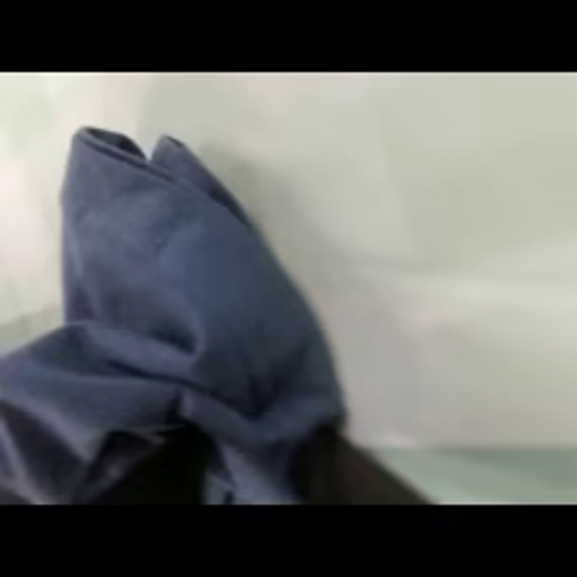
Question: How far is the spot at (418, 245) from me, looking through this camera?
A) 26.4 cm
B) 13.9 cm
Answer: B)

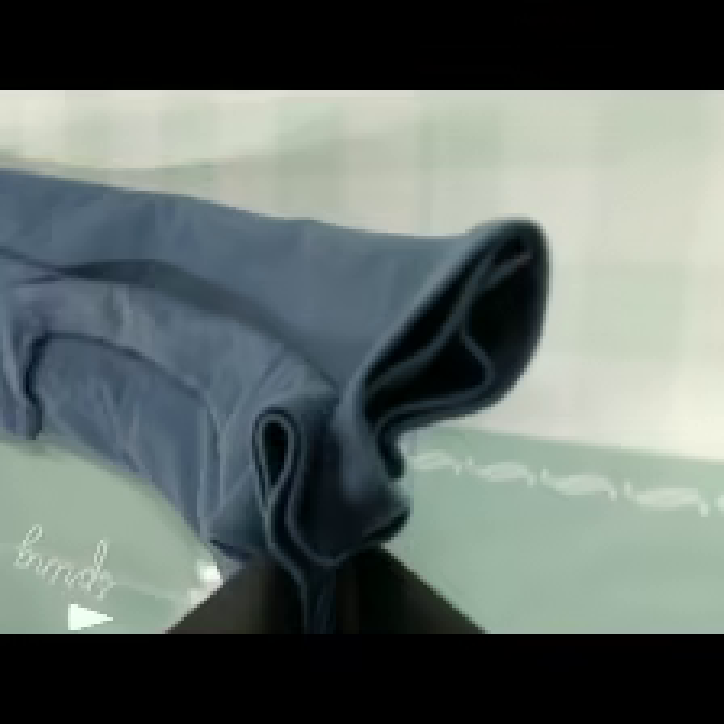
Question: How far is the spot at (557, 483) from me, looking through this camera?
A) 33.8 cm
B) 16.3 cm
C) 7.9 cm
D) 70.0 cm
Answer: A)

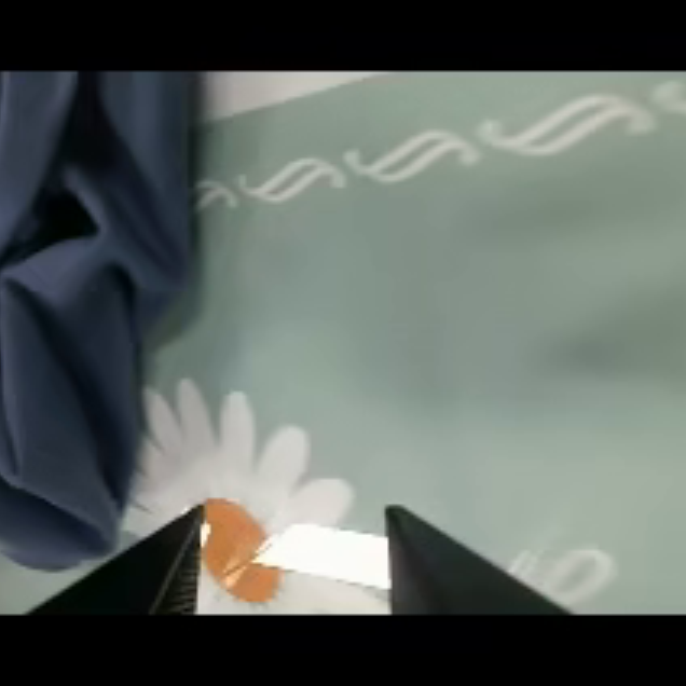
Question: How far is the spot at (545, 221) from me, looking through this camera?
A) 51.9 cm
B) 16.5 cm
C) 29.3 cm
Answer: B)

